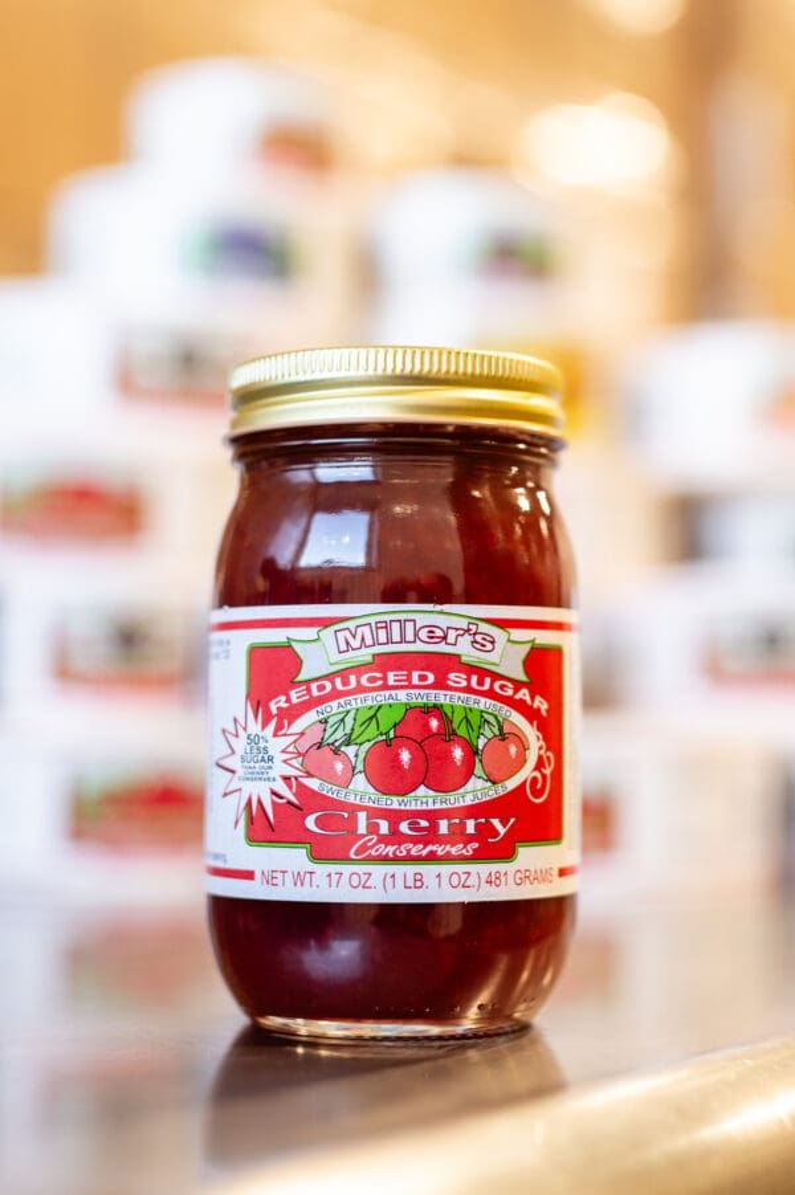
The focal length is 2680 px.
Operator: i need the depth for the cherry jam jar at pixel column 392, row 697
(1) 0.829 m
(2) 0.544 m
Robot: 2
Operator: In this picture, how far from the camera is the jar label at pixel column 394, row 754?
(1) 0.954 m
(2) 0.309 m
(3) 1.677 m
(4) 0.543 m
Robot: 4
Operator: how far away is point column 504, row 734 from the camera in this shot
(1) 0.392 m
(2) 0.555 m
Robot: 2
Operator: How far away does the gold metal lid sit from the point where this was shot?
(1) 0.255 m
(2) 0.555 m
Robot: 2
